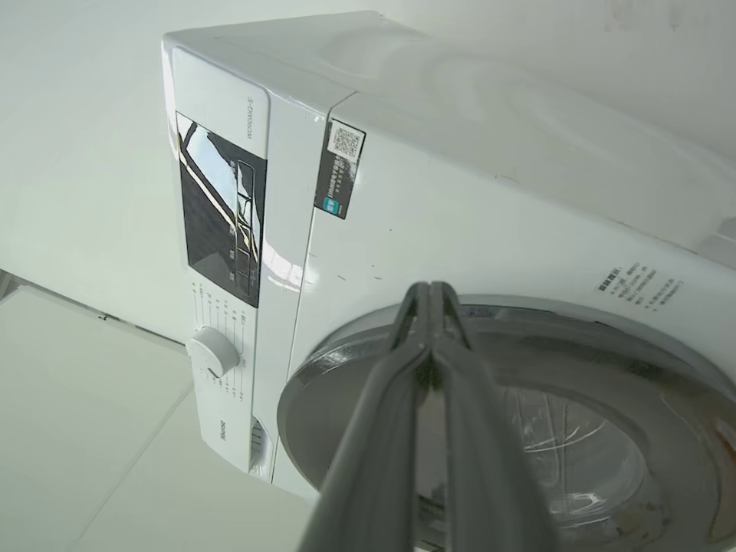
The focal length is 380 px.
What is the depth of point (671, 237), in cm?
24.9
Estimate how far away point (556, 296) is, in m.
0.27
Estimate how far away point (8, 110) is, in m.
0.92
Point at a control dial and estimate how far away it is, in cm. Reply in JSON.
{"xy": [214, 352], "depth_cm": 39.5}
